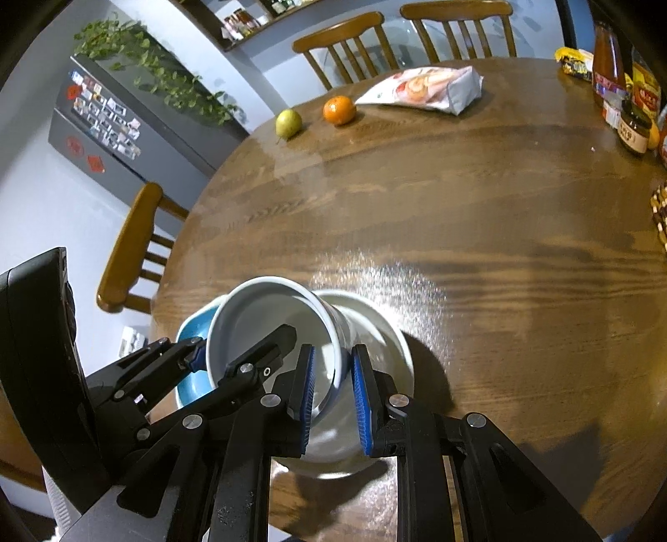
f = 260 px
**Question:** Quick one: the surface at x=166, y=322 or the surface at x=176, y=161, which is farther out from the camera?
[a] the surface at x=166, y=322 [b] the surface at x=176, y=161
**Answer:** b

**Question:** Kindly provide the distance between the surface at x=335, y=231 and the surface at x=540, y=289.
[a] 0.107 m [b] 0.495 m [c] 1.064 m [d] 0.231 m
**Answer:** d

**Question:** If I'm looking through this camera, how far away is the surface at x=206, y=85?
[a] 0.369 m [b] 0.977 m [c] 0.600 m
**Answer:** b

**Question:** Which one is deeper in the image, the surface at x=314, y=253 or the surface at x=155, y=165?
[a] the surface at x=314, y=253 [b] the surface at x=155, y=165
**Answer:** b

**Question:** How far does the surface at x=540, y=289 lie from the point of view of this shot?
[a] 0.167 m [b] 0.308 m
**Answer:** a

